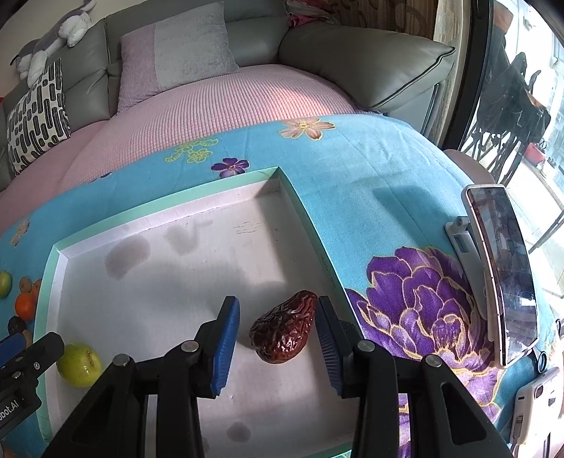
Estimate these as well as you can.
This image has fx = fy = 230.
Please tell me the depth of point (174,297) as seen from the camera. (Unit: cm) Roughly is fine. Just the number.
17
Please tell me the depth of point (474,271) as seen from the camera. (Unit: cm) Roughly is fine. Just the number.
16
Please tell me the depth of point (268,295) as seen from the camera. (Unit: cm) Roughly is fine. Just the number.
17
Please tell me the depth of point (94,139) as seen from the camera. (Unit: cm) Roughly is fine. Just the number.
45
